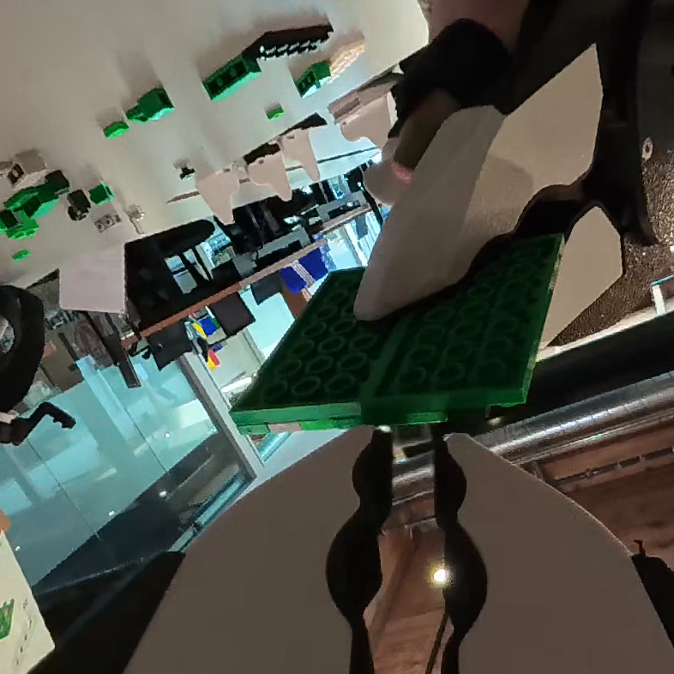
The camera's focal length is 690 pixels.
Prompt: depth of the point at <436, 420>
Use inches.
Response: 5.1 inches

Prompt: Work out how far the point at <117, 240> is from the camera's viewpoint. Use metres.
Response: 0.689 metres

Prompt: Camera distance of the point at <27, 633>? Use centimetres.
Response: 49.5 centimetres

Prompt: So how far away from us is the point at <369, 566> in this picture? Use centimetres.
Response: 9.7 centimetres

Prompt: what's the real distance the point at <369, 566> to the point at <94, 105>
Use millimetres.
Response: 254 millimetres

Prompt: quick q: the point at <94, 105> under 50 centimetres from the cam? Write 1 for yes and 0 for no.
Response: 1

